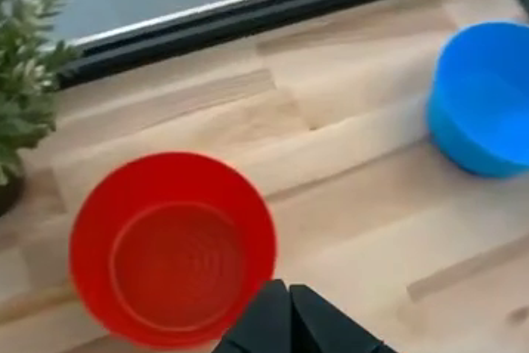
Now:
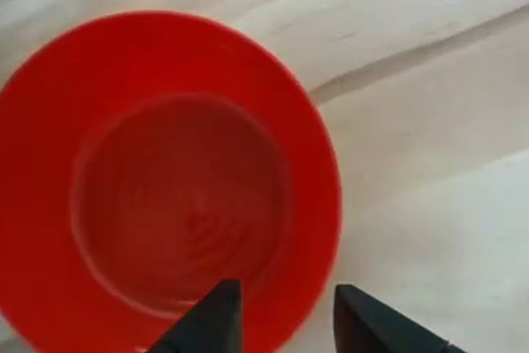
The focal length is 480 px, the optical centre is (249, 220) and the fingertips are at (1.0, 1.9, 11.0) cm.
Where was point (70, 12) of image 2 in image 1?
[117, 157]
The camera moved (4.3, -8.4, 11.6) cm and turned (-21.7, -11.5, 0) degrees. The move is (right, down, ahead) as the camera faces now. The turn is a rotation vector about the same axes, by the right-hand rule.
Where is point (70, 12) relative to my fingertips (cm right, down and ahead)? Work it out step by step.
In image 1: (117, 157)
Lens distortion: small
Without the rotation = (117, 157) rotated by (21.7, 11.5, 0) degrees = (207, -42)
Disparity in x = 207 − 70 = 137 px
Pixels from centre = 207 − 249 = -42 px
Depth = (focal length × move right − pixels from centre × move ahead) ÷ disparity = (480 × 4.3 − (-42) × 11.6) ÷ 137 = (2064 − (-487.2)) ÷ 137 = 2551.2 ÷ 137 = 18.6 cm
Right of the camera = (x − centre x) × depth ÷ focal length = (70 − 249) × 18.6 ÷ 480 = -6.9 cm
Down from the camera = (y − centre y) × depth ÷ focal length = (12 − 220) × 18.6 ÷ 480 = -8.1 cm
Offset = (right, down, depth) − fingertips = (-6.9, -8.1, 18.6) − (1.0, 1.9, 11.0) = (-7.9, -10.0, 7.6) cm
Between the fingers? no
